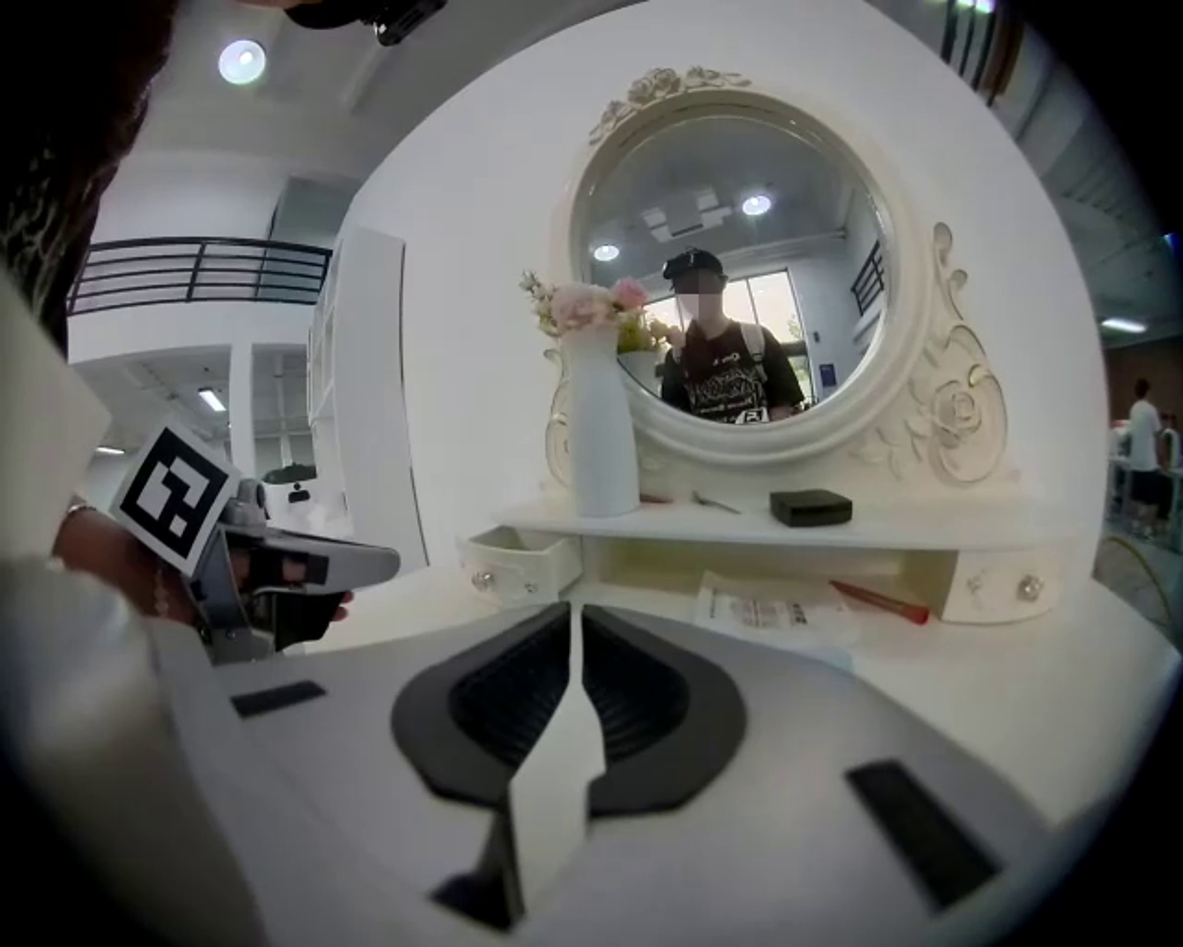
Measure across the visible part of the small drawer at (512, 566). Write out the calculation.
Real span ≈ 14.8 cm
Edges: (463, 566), (581, 566)
Span in pixels = 581 - 463 = 118 px
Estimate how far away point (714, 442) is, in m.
0.320
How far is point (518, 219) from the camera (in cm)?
46.4
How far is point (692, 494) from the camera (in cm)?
35.7
